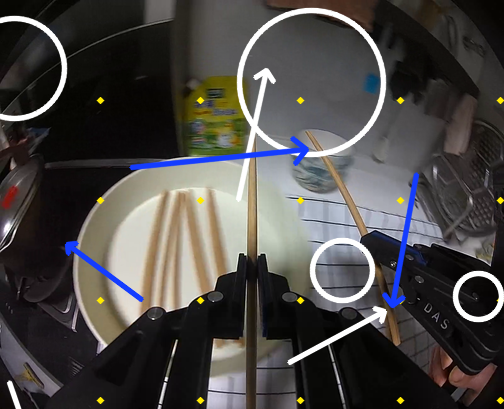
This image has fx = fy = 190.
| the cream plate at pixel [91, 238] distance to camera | 7.6 inches |
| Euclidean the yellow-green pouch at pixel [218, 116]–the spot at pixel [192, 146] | 3.4 inches |
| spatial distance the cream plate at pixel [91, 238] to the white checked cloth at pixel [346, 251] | 15.7 inches |
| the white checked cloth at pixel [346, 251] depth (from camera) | 11.9 inches |
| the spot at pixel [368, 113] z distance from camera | 13.5 inches |
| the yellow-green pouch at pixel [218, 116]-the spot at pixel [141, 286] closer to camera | the spot at pixel [141, 286] |
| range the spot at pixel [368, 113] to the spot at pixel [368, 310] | 16.0 inches |
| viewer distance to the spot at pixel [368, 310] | 9.4 inches |
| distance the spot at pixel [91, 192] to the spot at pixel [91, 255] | 8.2 inches |
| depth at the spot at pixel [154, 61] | 8.3 inches |
